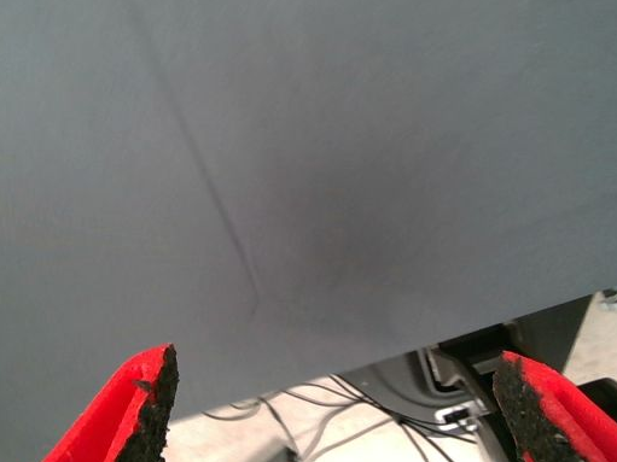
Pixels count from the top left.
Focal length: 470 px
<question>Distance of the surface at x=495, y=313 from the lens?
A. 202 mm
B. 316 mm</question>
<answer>B</answer>
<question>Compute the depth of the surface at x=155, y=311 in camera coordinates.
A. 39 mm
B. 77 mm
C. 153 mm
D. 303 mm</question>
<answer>D</answer>
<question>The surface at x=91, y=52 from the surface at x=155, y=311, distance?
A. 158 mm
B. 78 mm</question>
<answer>A</answer>
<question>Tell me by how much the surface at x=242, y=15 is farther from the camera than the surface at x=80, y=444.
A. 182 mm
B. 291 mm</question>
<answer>A</answer>
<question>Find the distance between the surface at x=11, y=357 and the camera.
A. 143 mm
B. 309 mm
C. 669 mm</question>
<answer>B</answer>
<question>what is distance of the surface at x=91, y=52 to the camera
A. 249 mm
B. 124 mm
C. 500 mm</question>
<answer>A</answer>
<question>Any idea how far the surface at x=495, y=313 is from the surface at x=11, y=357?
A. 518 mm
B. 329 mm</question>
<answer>B</answer>
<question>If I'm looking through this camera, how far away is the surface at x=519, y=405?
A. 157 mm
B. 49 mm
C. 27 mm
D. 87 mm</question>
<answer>D</answer>
